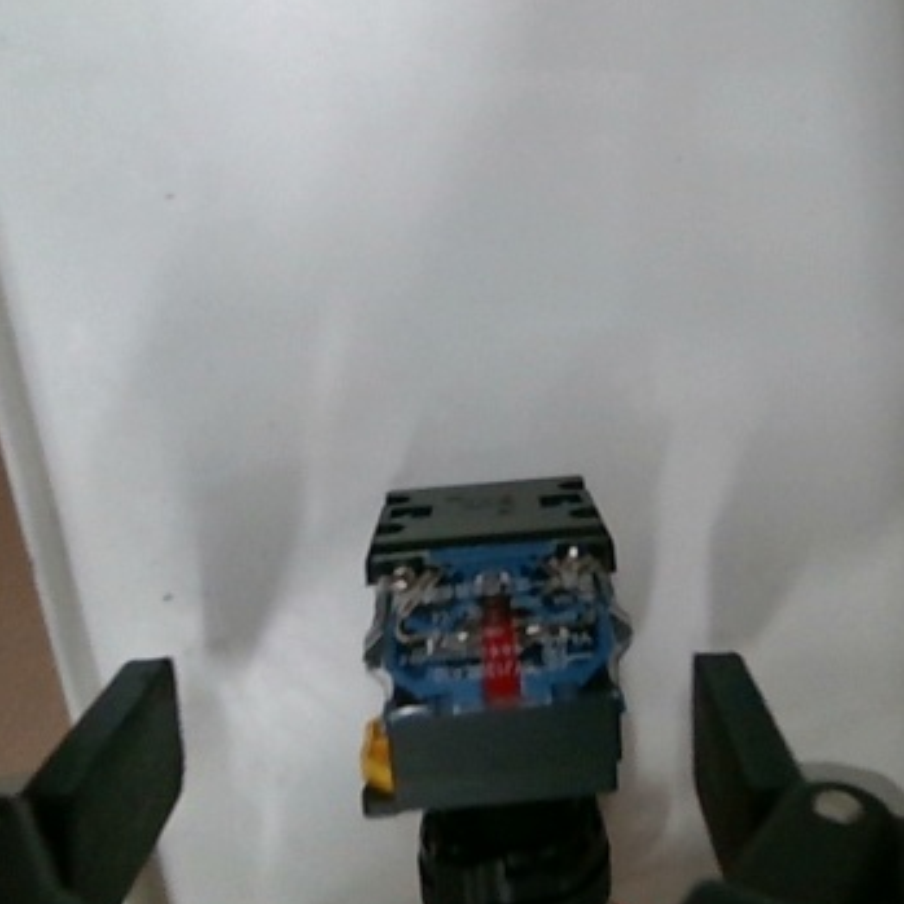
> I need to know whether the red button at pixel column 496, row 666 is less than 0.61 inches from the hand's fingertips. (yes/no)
No.
